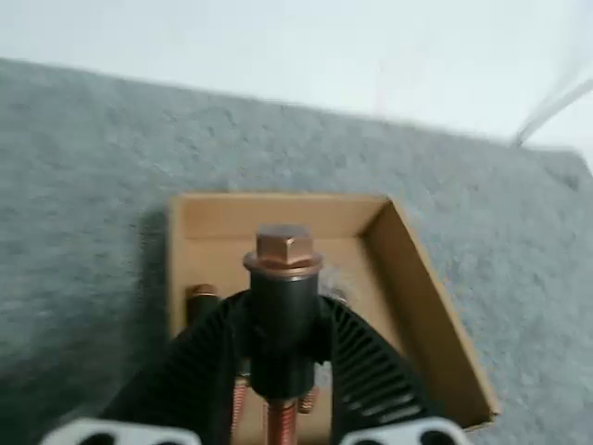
<question>Relative to the camera, is the copper bolt at [283, 248] nearer than pixel [383, 227]? (Y/N)</question>
<answer>Y</answer>
<question>Tell me if pixel [461, 44] is nearer to the camera than 99cm. (Y/N)</question>
<answer>Y</answer>
<question>Quick sanity check: pixel [182, 314] more than 8.4cm out from the camera? (Y/N)</question>
<answer>Y</answer>
<question>I'd like to know the distance between pixel [182, 314] and the copper bolt at [283, 248]. Roughly is fine. Tell me briefly.</question>
<answer>roughly 11cm</answer>
<question>Estimate, in the real 3D scene, the distance from pixel [170, 407] to the dark sleeve at [281, 320]. Roughly is fine. Tell me briefly.</question>
<answer>~4cm</answer>
